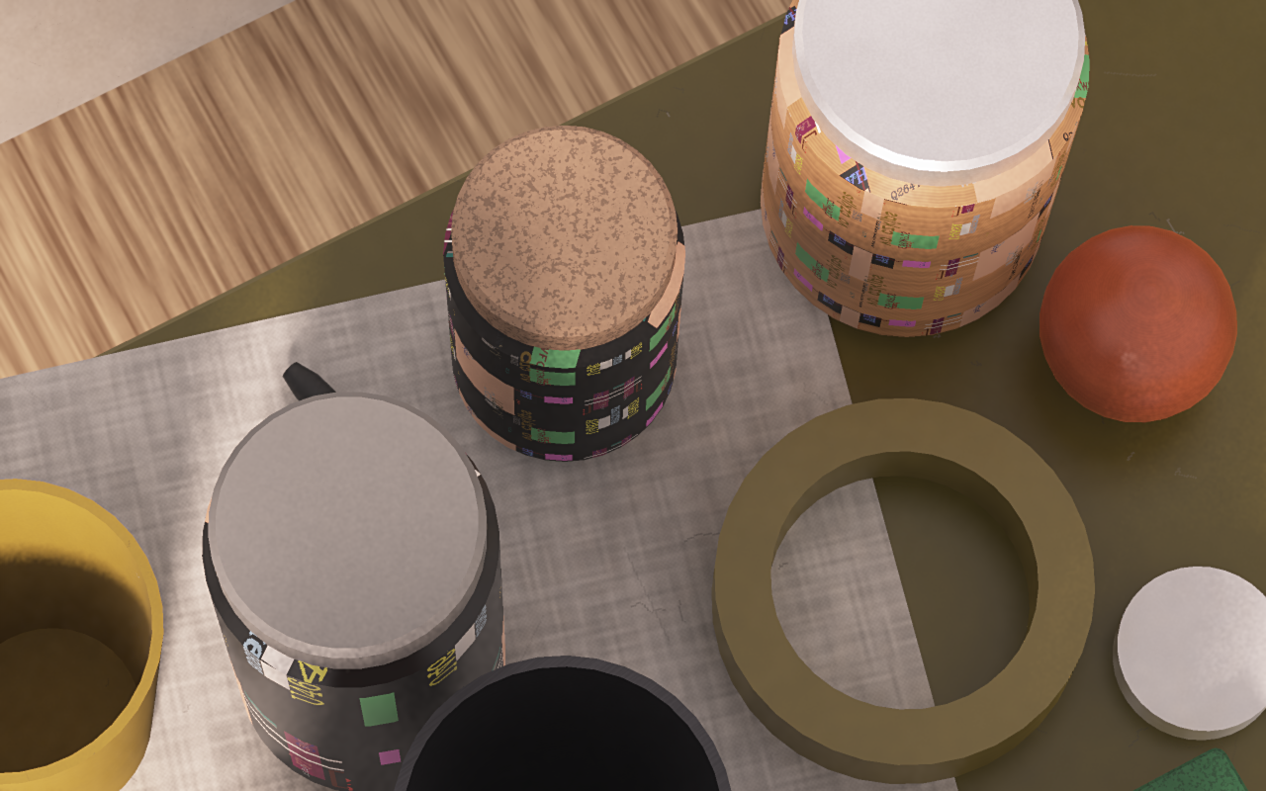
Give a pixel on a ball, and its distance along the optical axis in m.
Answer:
(1137,323), 1.150 m

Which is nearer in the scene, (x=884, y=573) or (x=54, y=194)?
(x=884, y=573)

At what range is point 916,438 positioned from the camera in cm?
117.1

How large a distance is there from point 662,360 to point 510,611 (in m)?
0.090

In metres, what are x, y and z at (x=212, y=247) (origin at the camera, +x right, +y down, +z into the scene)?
(-0.198, -0.069, 1.918)

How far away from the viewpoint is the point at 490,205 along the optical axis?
3.603 ft

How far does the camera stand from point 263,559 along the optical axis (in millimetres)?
1027

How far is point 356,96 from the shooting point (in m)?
1.943

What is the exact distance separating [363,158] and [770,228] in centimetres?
75.9

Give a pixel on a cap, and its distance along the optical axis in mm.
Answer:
(1194, 653), 1166 mm

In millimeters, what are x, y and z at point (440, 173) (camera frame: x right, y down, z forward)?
(-91, -105, 1931)

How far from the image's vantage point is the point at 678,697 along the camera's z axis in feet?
3.840

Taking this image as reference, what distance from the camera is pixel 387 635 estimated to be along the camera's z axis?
3.351ft

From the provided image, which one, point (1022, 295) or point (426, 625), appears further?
point (1022, 295)

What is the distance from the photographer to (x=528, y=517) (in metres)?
1.187

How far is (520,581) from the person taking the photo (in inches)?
46.48

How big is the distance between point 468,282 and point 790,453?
12.6 centimetres

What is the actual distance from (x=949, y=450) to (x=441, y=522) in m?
0.197

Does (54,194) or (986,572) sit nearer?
(986,572)
